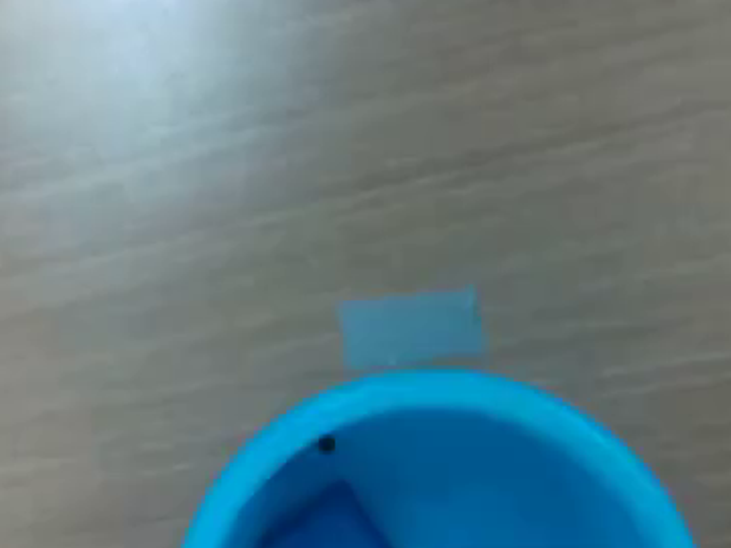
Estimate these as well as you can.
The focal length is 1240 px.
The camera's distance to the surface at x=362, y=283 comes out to 30 centimetres.
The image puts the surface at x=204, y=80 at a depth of 30 centimetres.
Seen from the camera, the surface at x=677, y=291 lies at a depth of 30 centimetres.
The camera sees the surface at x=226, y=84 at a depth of 30 centimetres.
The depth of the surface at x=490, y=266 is 30 centimetres.
